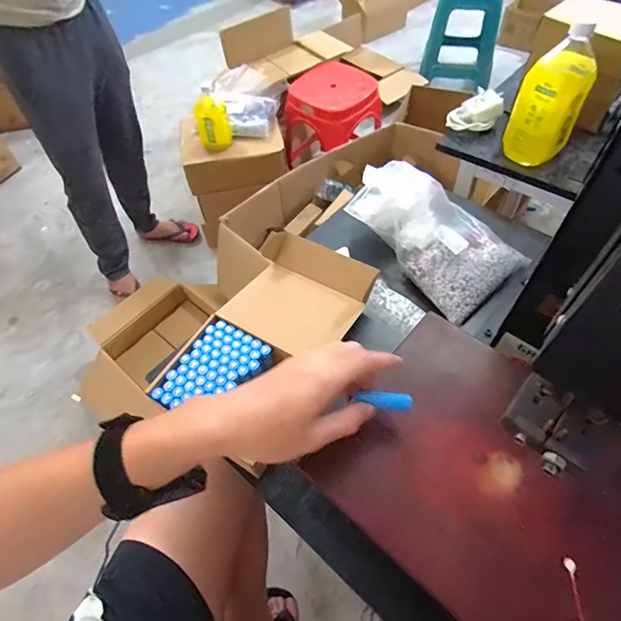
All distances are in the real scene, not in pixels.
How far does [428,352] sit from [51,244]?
1755mm

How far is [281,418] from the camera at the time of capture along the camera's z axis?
0.994 feet

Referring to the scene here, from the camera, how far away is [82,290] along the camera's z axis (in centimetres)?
158.4

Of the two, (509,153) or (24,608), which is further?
(24,608)

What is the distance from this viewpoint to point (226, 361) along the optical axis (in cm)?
50.9

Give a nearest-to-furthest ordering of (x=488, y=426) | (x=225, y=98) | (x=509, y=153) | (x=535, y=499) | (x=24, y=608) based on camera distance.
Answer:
(x=535, y=499)
(x=488, y=426)
(x=509, y=153)
(x=24, y=608)
(x=225, y=98)

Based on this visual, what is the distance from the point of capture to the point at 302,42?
1.769 m

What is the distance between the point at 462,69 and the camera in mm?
2240

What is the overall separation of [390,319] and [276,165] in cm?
103.9

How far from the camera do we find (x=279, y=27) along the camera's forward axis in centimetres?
170.4

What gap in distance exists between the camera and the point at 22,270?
5.332 feet

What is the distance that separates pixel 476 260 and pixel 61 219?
5.837 ft

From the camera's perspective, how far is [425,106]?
1777 mm

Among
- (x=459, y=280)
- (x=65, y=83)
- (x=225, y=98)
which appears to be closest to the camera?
(x=459, y=280)

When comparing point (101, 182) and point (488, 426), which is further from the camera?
point (101, 182)

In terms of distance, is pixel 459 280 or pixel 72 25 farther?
pixel 72 25

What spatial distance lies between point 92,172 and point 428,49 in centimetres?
183.6

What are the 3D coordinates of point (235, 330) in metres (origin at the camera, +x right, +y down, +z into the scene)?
(-0.097, 0.026, 0.534)

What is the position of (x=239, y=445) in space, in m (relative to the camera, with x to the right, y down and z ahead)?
(-0.052, 0.098, 0.300)

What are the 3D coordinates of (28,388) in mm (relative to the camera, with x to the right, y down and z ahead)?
(-923, 256, 1345)

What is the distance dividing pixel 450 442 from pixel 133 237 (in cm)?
156.0

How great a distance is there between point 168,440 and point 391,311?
39.5cm

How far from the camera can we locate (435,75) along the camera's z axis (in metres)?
2.227
